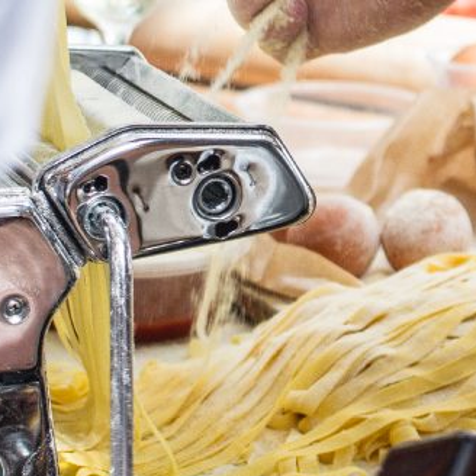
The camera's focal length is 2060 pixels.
camera to the brown egg at x=340, y=232 longer than camera to the point at x=212, y=144?
=> yes
camera to the point at x=468, y=115 longer than camera to the point at x=343, y=340?
=> yes
depth of the point at x=441, y=362
=> about 104.1 cm
In three-dimensional space, how far apart are the point at x=441, y=362 and the brown egg at x=340, y=232?
=> about 14.1 cm
Find the real distance, not the image one, between the point at x=343, y=340 and the point at x=468, y=115.
=> about 27.0 cm
